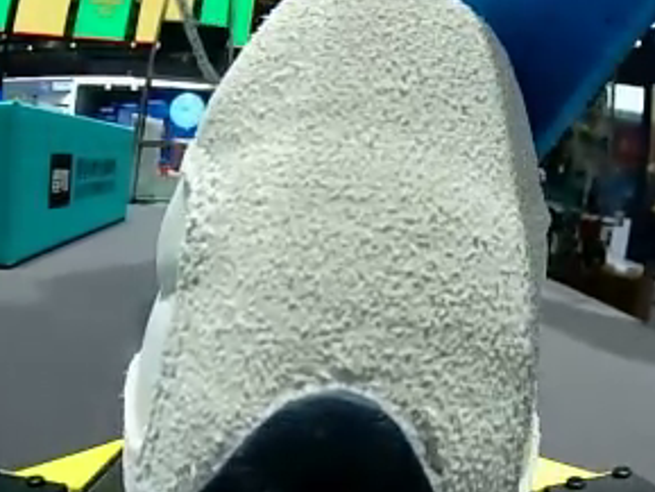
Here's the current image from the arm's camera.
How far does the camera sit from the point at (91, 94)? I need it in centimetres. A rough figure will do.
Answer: 482 centimetres
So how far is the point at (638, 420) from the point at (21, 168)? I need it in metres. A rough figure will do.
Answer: 0.47 metres
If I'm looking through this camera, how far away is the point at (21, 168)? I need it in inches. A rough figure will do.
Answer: 14 inches
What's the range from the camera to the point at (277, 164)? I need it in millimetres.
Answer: 62 millimetres
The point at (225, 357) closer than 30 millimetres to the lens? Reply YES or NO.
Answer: NO
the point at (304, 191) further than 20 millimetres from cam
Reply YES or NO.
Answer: YES
